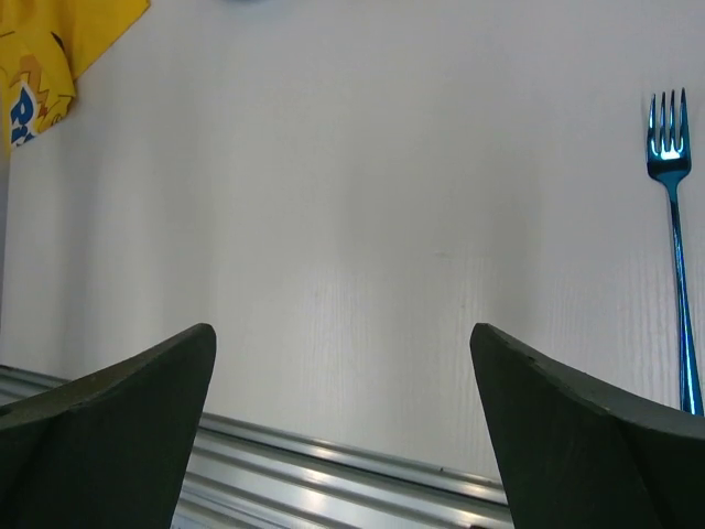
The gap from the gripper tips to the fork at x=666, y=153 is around 27.1 centimeters.
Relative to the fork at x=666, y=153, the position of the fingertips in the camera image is lower.
